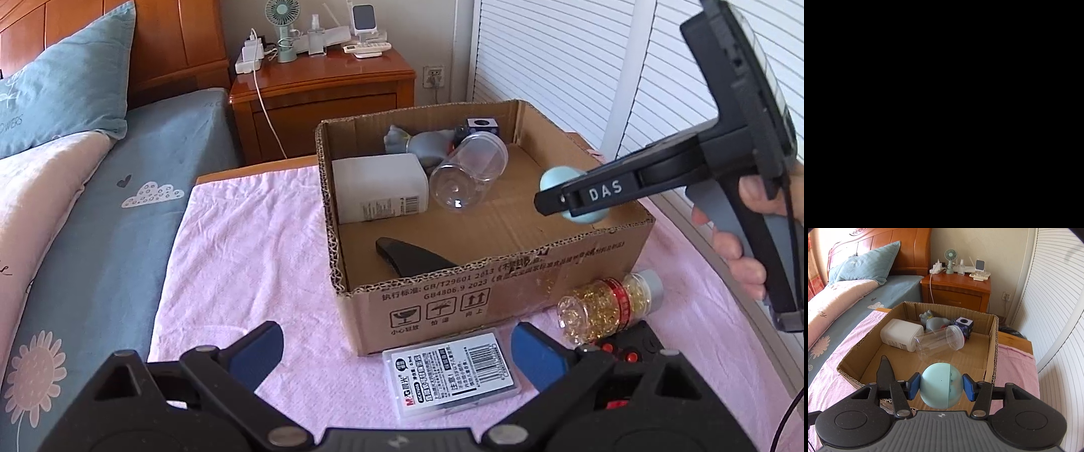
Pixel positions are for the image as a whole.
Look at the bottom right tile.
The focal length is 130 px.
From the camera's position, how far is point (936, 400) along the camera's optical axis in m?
0.12

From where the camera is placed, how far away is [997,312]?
1.21m

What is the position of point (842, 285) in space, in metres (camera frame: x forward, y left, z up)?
(0.692, 0.766, 0.476)

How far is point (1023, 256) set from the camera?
2.356ft

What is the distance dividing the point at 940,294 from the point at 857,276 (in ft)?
2.41

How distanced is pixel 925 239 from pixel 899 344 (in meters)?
0.95

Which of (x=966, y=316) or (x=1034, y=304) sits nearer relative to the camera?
(x=966, y=316)

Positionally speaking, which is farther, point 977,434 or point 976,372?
point 976,372

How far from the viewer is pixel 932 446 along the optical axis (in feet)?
0.12

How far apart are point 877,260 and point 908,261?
10.49 inches

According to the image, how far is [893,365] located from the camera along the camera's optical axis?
0.838 feet

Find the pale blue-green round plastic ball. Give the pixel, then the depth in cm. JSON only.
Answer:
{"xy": [940, 385], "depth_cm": 12.1}

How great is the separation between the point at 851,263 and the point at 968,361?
4.314ft

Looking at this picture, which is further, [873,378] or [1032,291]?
[1032,291]

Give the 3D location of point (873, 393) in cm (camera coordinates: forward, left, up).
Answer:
(7.2, 4.4, -3.1)

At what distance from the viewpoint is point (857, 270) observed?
0.77 meters

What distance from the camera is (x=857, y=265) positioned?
0.76 m

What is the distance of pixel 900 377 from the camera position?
0.784 ft
